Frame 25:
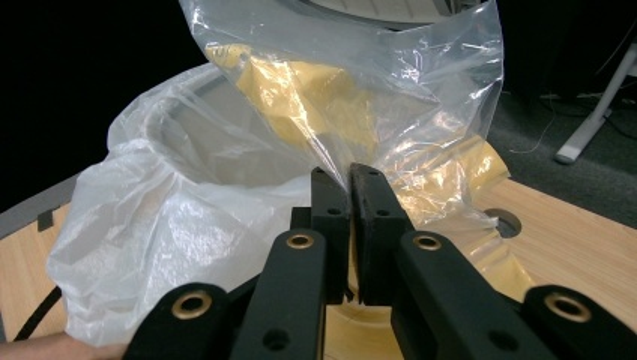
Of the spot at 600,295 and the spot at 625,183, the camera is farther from the spot at 625,183.
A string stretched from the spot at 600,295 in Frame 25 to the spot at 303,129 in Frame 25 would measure 397 mm.
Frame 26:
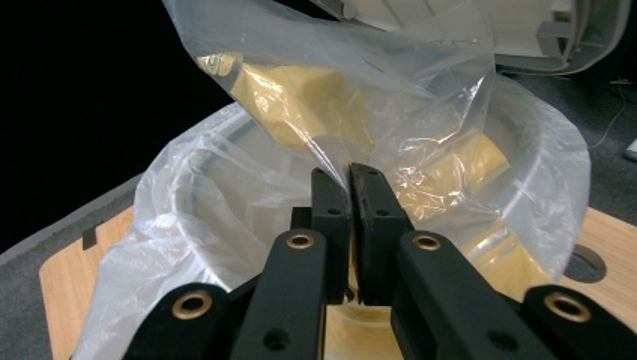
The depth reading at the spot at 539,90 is 1535 mm.
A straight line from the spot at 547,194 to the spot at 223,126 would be 197 mm long.
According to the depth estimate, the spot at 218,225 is 208 mm from the camera.
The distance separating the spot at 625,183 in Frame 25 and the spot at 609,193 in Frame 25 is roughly 88 mm.
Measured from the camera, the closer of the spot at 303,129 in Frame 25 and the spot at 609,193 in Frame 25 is the spot at 303,129 in Frame 25.
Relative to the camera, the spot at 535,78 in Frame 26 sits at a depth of 1608 mm.
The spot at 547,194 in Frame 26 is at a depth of 149 mm.
